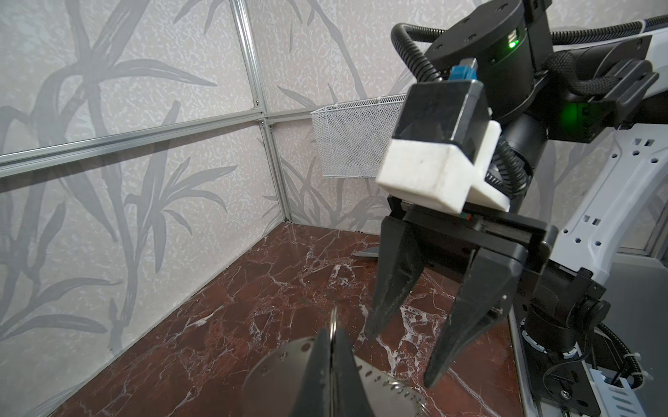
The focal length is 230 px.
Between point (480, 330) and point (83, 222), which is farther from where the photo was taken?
point (83, 222)

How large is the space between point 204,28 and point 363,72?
1.496 feet

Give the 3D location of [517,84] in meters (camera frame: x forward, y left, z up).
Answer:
(0.149, -0.117, 0.073)

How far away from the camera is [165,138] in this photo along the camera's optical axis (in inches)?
21.93

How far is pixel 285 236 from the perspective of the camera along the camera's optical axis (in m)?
0.822

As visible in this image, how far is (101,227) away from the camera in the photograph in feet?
1.606

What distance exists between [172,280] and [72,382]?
230mm

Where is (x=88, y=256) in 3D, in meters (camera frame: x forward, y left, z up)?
(0.476, 0.496, -0.093)

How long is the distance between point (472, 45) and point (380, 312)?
164 mm

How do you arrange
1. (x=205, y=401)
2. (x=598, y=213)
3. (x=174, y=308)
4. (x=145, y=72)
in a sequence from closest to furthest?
(x=598, y=213) < (x=205, y=401) < (x=145, y=72) < (x=174, y=308)

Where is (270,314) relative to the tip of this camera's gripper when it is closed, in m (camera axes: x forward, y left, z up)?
(0.437, 0.141, -0.176)

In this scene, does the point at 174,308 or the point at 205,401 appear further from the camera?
the point at 174,308

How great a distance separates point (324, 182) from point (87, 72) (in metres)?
0.623

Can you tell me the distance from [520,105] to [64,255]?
71.4cm

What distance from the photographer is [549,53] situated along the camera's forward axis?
0.545 feet

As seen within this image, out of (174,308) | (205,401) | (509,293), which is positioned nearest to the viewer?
(509,293)

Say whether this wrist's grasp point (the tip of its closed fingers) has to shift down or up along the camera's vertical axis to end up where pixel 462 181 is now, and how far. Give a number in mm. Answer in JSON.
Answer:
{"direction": "up", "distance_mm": 60}

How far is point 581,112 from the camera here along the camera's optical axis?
0.552ft

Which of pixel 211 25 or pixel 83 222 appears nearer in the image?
pixel 83 222

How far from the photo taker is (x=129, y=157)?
52.3 centimetres

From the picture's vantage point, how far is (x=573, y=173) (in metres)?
0.539

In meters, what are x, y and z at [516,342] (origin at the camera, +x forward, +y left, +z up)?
(0.396, -0.311, -0.214)

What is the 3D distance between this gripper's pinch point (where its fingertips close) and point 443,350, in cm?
7.4

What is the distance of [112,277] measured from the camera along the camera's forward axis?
1.671 feet

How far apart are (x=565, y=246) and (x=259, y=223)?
81.3 centimetres

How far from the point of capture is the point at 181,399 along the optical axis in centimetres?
40.1

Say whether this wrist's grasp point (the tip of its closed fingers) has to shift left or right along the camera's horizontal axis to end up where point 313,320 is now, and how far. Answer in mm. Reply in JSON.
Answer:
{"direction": "left", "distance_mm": 40}
